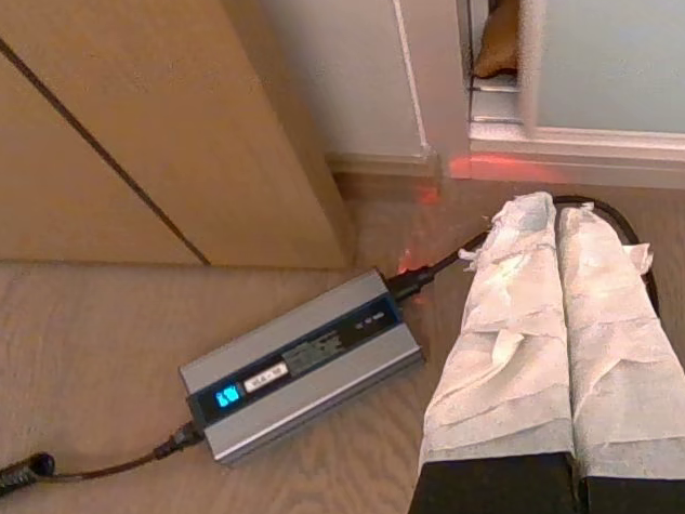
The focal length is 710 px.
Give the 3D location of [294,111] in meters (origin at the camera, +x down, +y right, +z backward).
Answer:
(-0.117, -0.035, -0.580)

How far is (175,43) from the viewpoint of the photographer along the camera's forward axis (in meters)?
0.477

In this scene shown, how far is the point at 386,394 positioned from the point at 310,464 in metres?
0.103

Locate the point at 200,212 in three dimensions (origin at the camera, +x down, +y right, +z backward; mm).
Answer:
(-43, -129, -703)

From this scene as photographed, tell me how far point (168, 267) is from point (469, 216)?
35.2cm

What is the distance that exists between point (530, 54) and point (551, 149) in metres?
0.153

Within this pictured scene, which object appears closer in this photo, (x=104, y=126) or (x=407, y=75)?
(x=104, y=126)

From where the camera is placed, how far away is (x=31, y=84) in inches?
21.48

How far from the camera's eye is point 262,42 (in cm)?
50.4

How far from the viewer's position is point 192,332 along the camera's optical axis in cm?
82.4

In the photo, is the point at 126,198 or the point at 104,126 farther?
the point at 126,198

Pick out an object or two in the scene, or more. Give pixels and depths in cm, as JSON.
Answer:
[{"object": "power brick", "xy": [303, 367], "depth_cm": 72.2}]

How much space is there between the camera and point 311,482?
728 mm

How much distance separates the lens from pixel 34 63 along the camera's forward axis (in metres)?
0.521

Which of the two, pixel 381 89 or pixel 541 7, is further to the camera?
pixel 381 89

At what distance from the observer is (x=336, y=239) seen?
0.732m

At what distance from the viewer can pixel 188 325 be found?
32.63 inches

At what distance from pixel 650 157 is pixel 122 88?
1.749 ft
